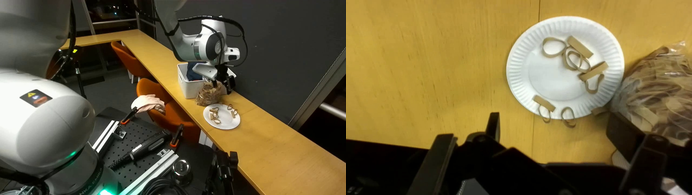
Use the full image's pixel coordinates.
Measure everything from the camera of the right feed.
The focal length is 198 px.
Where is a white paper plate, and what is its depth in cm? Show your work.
Pixel: (554, 78)
Edge pixels: (507, 81), (622, 53)
Apparent size = √((622 − 507)² + (81 − 53)²) = 118 px
True size ≈ 22.9 cm
Distance from the camera = focal length × true size ÷ apparent size = 198 × 22.9 ÷ 118 = 38.4 cm
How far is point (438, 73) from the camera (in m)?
0.47
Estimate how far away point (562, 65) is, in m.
0.40
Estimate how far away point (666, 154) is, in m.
0.10
